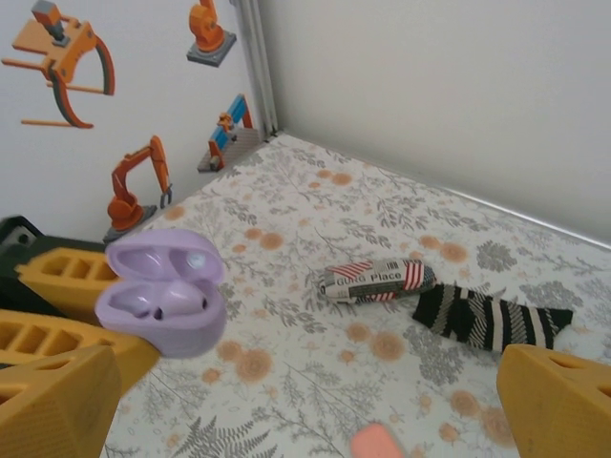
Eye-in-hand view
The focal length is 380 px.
pixel x=47, y=418 depth	7 centimetres
pixel x=29, y=47 depth	53 centimetres
pixel x=442, y=127 depth	68 centimetres
